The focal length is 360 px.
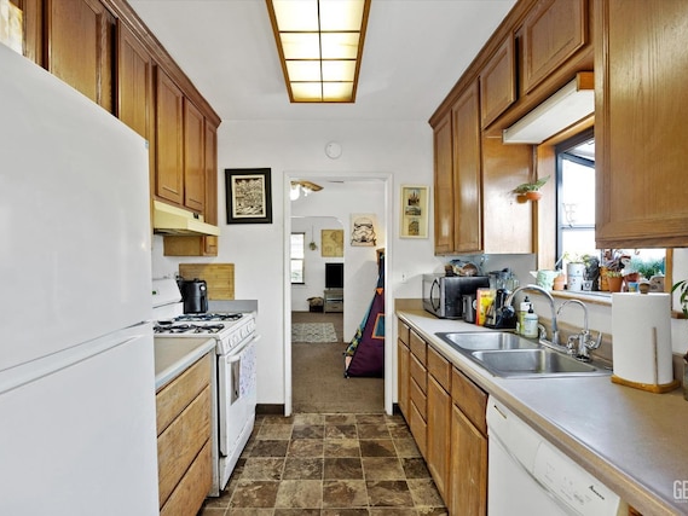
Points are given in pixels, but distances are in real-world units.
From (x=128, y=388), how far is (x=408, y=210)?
260 cm

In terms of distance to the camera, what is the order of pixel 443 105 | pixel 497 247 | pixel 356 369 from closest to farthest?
pixel 497 247, pixel 443 105, pixel 356 369

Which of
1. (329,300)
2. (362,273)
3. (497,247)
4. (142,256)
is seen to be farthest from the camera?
(329,300)

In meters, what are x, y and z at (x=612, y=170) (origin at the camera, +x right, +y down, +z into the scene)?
(0.83, -0.27, 1.15)

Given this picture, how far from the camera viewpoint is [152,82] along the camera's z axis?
2.00 meters

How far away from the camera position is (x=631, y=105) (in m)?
1.07

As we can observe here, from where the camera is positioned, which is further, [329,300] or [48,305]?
[329,300]

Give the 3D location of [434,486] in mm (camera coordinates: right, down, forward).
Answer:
(530, 1342, 2149)

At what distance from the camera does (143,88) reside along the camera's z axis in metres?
1.89

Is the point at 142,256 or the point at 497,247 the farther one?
the point at 497,247

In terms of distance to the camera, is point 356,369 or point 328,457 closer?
point 328,457

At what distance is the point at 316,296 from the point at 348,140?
21.2ft

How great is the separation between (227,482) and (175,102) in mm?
2373

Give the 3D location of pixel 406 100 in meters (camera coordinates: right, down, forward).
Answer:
(0.47, -1.17, 2.73)

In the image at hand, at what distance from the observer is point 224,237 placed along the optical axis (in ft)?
10.1

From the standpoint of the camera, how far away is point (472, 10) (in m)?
1.73

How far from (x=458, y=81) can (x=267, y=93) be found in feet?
4.30

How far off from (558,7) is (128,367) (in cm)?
195

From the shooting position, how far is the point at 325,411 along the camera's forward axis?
3168 mm

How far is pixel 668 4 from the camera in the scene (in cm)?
96

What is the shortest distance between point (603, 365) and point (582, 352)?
0.10 metres

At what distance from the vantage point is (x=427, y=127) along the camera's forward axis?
3.16 metres

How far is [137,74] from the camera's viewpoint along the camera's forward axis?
5.98 ft
